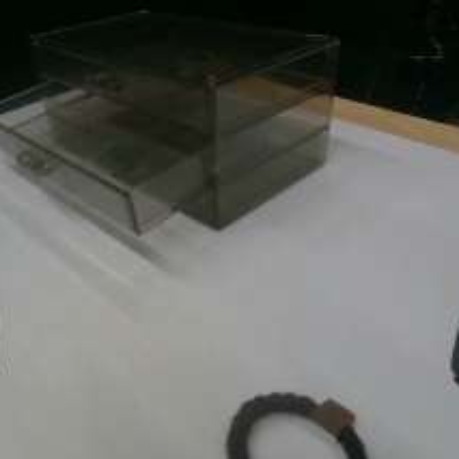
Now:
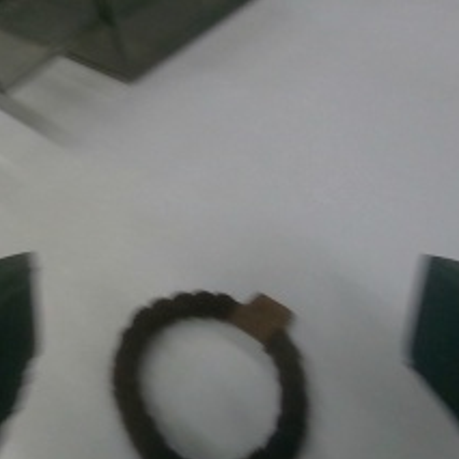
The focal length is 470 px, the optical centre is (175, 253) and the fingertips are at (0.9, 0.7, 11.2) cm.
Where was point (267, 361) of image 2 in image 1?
[338, 449]
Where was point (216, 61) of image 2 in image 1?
[283, 219]
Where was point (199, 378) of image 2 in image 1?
[290, 456]
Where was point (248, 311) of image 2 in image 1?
[324, 411]
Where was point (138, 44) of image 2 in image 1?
[227, 202]
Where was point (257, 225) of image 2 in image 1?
[327, 348]
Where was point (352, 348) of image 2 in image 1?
[400, 445]
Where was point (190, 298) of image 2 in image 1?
[282, 398]
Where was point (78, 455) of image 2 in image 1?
out of view
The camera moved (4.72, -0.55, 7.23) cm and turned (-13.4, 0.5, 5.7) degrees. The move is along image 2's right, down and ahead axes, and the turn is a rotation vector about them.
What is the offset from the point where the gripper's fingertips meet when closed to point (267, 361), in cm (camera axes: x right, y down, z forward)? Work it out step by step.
Match in image 1: (338, 449)
Lens distortion: small
With the camera's turn undone = (338, 449) rotated by (13.4, -0.5, -5.7) degrees = (336, 314)
Disparity in x = 336 − 267 = 69 px
Pixels from centre = 336 − 175 = 161 px
Depth = (focal length × move right − pixels from centre × move ahead) ÷ disparity = (470 × 4.72 − 161 × 7.23) ÷ 69 = (2218.4 − 1164.03) ÷ 69 = 1054.37 ÷ 69 = 15.3 cm
Right of the camera = (x − centre x) × depth ÷ focal length = (267 − 175) × 15.3 ÷ 470 = 3.0 cm
Down from the camera = (y − centre y) × depth ÷ focal length = (361 − 253) × 15.3 ÷ 470 = 3.5 cm
Offset = (right, down, depth) − fingertips = (3.0, 3.5, 15.3) − (0.9, 0.7, 11.2) = (2.1, 2.8, 4.1) cm
Between the fingers? no
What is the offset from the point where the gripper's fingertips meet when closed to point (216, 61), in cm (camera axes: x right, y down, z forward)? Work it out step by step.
Match in image 1: (283, 219)
Lens distortion: small
With the camera's turn undone = (283, 219) rotated by (13.4, -0.5, -5.7) degrees = (274, 94)
Disparity in x = 274 − 216 = 58 px
Pixels from centre = 274 − 175 = 99 px
Depth = (focal length × move right − pixels from centre × move ahead) ÷ disparity = (470 × 4.72 − 99 × 7.23) ÷ 58 = (2218.4 − 715.77) ÷ 58 = 1502.63 ÷ 58 = 25.9 cm
Right of the camera = (x − centre x) × depth ÷ focal length = (216 − 175) × 25.9 ÷ 470 = 2.3 cm
Down from the camera = (y − centre y) × depth ÷ focal length = (61 − 253) × 25.9 ÷ 470 = -10.6 cm
Offset = (right, down, depth) − fingertips = (2.3, -10.6, 25.9) − (0.9, 0.7, 11.2) = (1.4, -11.3, 14.7) cm
Between the fingers? no
